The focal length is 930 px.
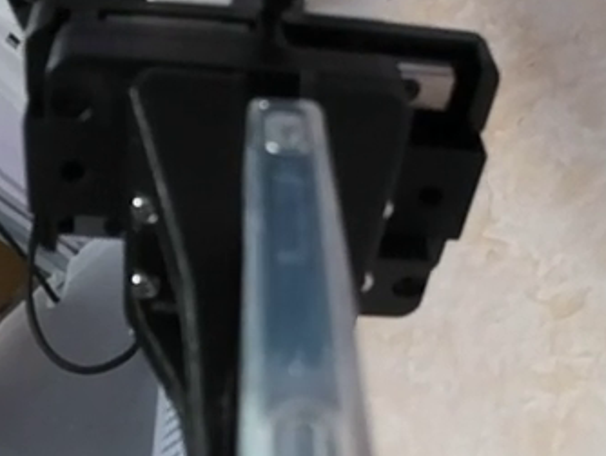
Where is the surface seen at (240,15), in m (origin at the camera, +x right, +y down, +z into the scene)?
(-0.014, -0.046, 0.199)

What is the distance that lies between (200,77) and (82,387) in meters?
0.55

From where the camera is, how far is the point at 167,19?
190 millimetres

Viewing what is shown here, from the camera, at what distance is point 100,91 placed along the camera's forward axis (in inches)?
7.00

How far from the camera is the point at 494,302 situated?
0.41 meters

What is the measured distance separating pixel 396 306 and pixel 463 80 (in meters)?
0.06

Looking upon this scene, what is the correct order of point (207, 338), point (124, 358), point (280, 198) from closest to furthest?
point (280, 198)
point (207, 338)
point (124, 358)

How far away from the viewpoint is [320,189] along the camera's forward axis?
4.37 inches

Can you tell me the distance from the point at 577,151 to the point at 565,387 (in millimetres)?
132

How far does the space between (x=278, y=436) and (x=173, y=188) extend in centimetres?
9.2

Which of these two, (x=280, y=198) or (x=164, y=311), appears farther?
(x=164, y=311)

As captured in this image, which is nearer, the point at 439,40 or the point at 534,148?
the point at 439,40

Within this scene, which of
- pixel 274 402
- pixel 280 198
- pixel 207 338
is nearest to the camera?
pixel 274 402

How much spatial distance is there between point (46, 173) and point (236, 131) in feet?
0.16

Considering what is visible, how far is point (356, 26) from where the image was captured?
0.644 ft

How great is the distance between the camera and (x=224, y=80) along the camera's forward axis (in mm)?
171

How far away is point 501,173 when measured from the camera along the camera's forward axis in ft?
1.54

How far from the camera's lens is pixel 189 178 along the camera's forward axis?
15.9 cm

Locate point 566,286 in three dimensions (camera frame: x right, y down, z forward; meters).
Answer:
(0.113, 0.024, 0.388)

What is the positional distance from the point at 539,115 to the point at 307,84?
1.075 feet

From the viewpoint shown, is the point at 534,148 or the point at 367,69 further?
the point at 534,148

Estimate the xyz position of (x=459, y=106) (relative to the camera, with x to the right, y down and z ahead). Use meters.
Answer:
(0.035, -0.027, 0.204)

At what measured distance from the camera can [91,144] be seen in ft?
0.61
